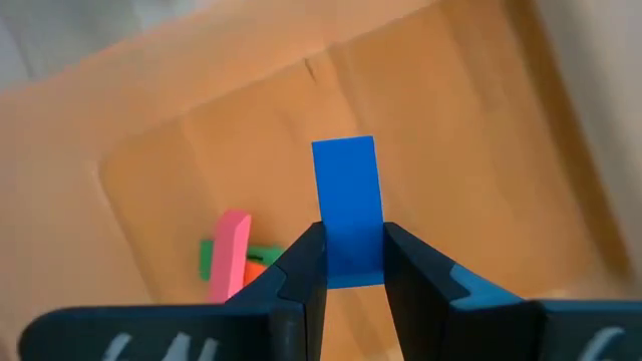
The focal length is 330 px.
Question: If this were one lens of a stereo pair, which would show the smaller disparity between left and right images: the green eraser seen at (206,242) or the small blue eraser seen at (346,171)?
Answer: The green eraser

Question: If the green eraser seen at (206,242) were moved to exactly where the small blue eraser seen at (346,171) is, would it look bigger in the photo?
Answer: Yes

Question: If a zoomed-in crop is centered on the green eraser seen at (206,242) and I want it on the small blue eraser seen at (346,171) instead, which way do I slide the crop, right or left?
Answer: Right

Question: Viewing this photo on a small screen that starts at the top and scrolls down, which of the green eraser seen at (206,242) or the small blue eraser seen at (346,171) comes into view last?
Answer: The green eraser

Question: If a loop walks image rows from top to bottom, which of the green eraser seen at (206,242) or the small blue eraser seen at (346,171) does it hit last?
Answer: The green eraser

